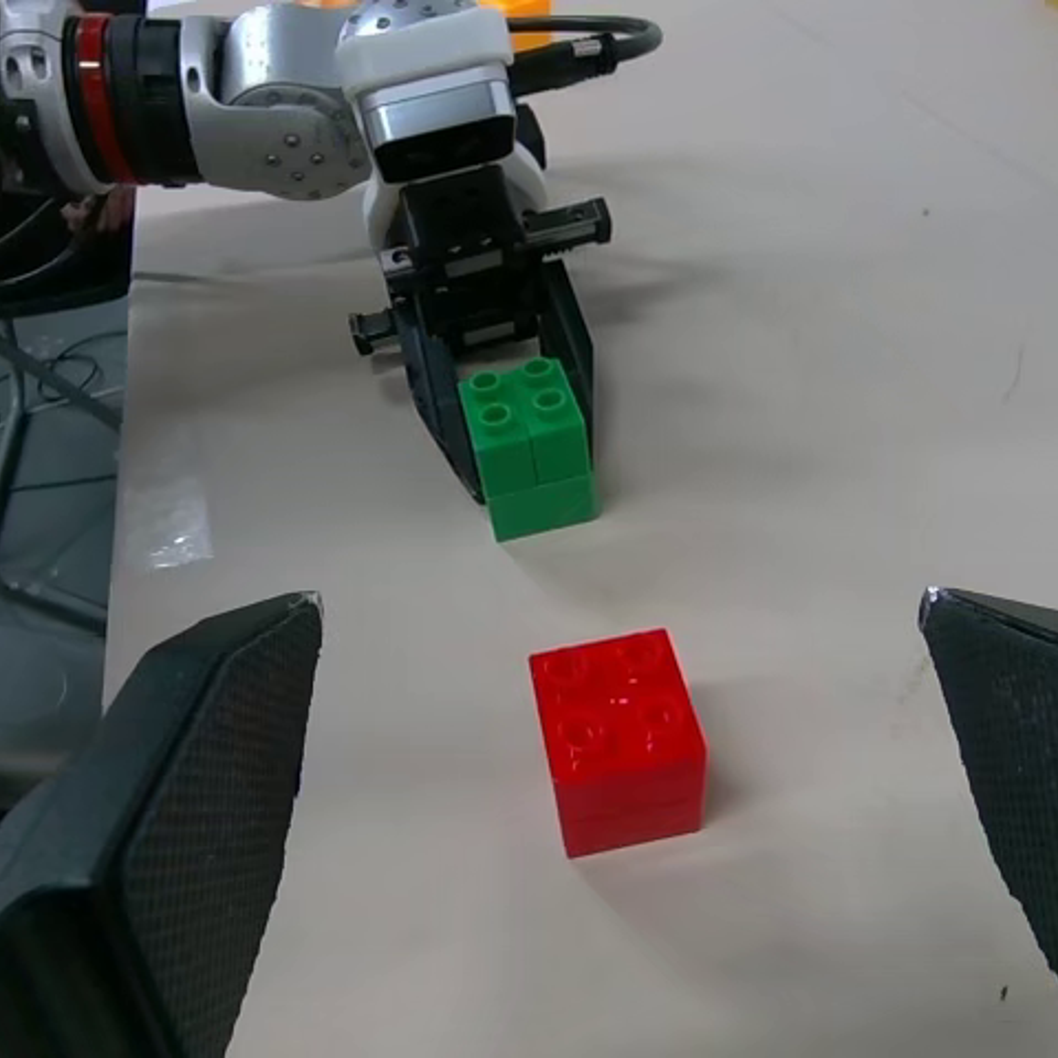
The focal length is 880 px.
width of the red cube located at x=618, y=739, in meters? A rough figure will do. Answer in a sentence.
The true width of the red cube located at x=618, y=739 is 0.03 meters.
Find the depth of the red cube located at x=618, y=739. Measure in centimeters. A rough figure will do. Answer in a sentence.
The red cube located at x=618, y=739 sits 16 centimeters from the camera.
